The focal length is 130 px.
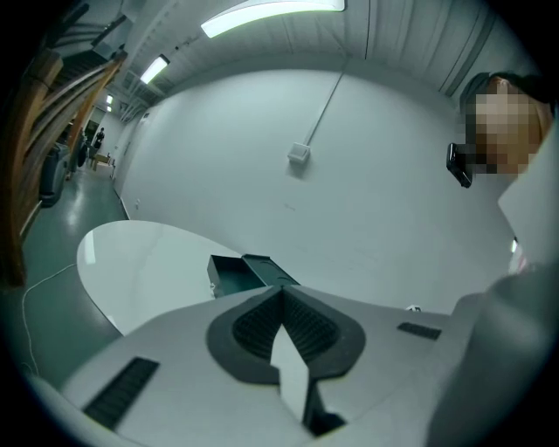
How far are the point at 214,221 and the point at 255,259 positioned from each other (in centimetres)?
42.6

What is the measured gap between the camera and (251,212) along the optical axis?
681mm

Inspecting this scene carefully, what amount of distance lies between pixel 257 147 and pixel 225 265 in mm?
653

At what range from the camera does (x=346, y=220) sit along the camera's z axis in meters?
0.55

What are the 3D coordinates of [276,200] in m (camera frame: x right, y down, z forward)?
(-0.019, -0.111, 0.649)

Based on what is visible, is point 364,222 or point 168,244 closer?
point 168,244

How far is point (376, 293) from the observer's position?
480mm

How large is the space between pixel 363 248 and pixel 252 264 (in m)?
0.47

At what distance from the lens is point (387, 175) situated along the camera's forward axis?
50.6 cm

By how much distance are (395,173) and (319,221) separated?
0.45m

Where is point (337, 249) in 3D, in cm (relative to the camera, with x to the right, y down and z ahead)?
(25.4, 11.8, 55.3)

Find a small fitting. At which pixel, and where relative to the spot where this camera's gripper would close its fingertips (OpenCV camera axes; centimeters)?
[299, 156], offset (8.2, -37.0, 47.9)

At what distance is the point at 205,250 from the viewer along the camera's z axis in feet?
1.69

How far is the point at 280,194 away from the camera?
64.5 cm

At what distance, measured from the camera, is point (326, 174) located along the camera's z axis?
590mm

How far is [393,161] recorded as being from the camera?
497mm

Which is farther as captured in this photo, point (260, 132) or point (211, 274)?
point (260, 132)
